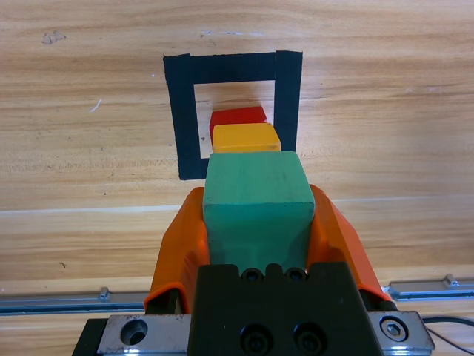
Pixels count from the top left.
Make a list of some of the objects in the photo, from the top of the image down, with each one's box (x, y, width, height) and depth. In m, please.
1. black tape square: [164, 51, 138, 129]; 0.218 m
2. red block: [210, 107, 57, 35]; 0.222 m
3. yellow block: [213, 123, 68, 30]; 0.169 m

